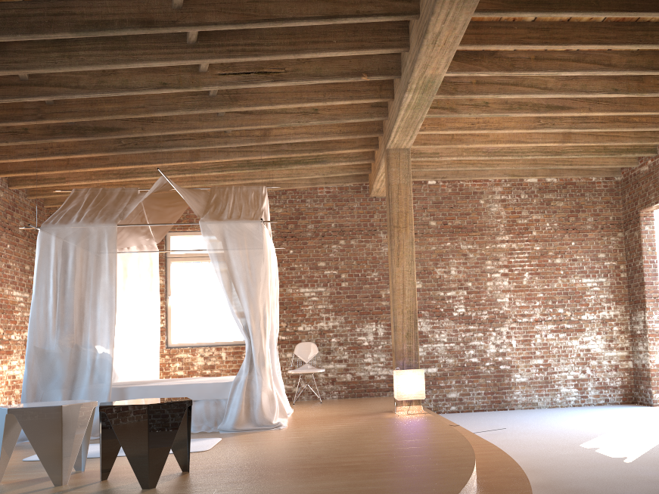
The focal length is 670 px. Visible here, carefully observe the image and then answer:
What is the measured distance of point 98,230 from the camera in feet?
22.6

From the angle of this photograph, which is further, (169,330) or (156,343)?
(169,330)

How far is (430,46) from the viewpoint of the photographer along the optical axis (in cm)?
538

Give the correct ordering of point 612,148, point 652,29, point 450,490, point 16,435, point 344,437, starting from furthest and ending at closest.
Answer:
point 612,148 > point 652,29 > point 344,437 > point 16,435 > point 450,490

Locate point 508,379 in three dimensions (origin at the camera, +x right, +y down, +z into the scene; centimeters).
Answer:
(283, 208, 1022)

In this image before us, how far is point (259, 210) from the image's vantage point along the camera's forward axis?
7260 mm

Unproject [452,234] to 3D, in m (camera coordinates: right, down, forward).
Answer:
(1.96, -0.21, 10.57)

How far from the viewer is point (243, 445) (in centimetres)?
545

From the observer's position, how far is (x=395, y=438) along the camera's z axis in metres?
5.44

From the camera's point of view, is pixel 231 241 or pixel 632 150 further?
pixel 632 150

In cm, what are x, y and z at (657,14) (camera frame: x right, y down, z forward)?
(269, -191, 547)

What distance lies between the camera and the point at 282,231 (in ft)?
34.5

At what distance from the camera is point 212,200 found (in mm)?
7516

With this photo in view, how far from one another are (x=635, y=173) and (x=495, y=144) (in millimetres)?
2871

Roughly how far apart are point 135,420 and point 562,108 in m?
6.05

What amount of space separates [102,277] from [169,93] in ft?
6.52

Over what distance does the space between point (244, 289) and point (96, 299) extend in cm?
145

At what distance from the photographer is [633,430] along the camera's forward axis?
23.8 ft

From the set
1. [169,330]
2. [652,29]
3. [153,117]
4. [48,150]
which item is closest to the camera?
[652,29]

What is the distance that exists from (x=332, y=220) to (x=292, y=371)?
2475 millimetres

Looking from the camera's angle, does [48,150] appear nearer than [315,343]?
Yes

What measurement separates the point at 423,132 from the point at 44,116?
4212 millimetres

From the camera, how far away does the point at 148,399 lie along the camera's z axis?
14.2ft
